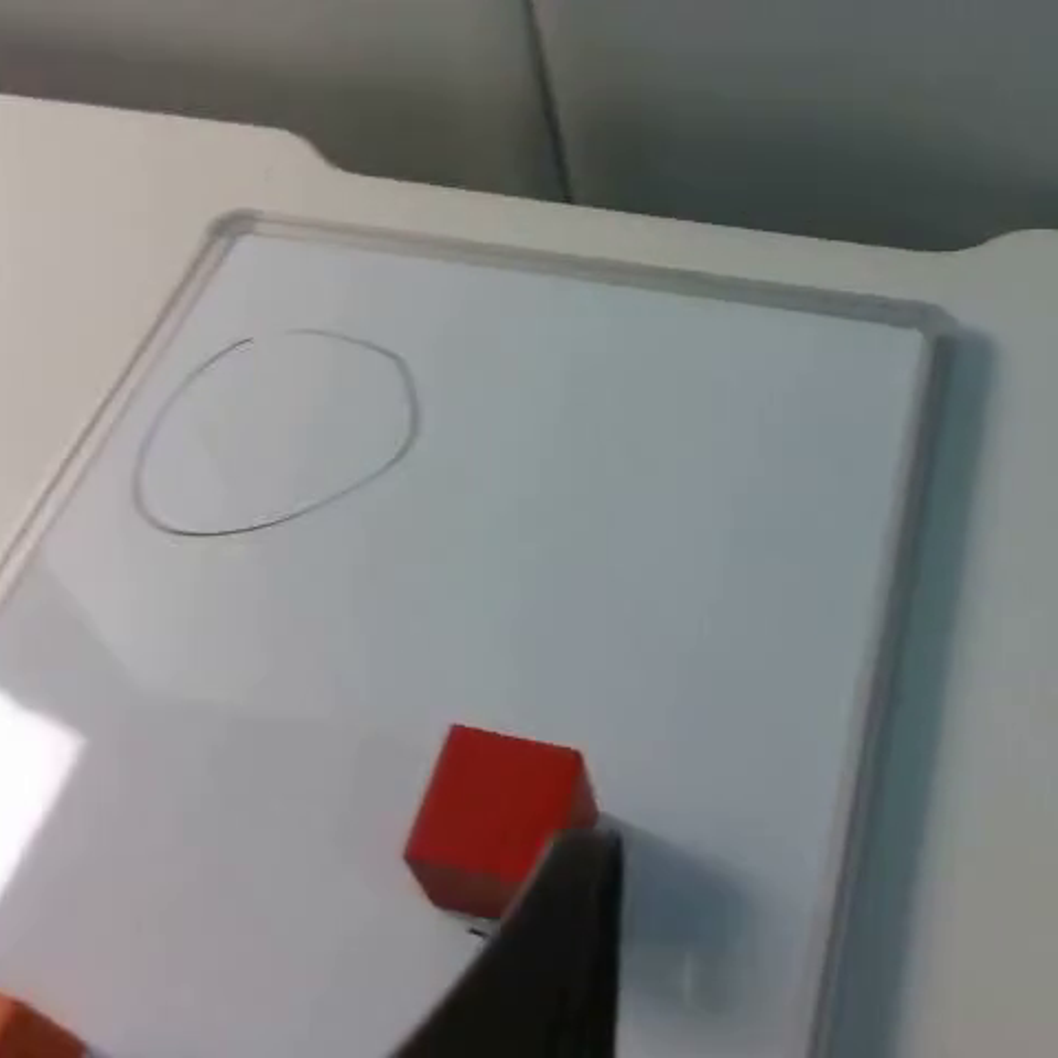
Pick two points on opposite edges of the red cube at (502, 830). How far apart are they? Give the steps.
Actual span ≈ 6.6 cm
Edge pixels: (474, 916), (532, 742)
Apparent span = √((532 - 474)² + (916 - 742)²) = 183 px
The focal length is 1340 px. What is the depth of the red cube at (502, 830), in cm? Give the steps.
Distance from the camera = focal length · actual span / apparent span = 1340 · 6.6 / 183 = 48.3 cm
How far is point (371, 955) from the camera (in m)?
0.480
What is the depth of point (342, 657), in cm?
55.3
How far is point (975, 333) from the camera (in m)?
0.644
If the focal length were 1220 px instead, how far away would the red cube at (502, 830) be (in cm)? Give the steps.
Distance from the camera = focal length · actual span / apparent span = 1220 · 6.6 / 183 = 44.0 cm
